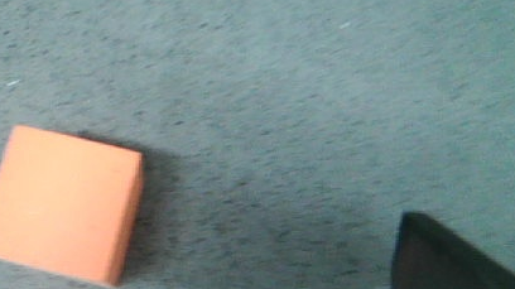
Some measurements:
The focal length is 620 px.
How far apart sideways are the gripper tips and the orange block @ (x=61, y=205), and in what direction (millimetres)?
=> 60mm left.
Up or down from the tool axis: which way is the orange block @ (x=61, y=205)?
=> Down.
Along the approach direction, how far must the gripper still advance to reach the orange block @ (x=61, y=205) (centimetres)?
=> Around 14.6cm.
